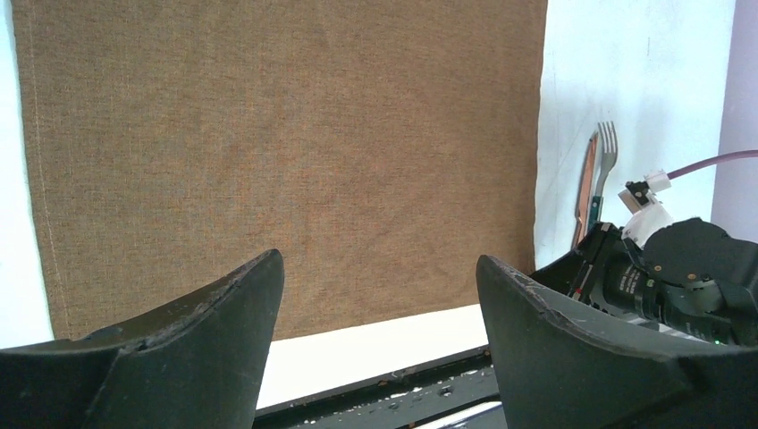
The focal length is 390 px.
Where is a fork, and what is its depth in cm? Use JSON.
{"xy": [606, 129], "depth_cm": 52.8}
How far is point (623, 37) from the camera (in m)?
0.52
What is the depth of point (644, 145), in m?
0.58
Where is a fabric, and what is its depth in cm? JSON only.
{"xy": [308, 127], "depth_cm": 33.6}
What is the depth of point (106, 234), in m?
0.28
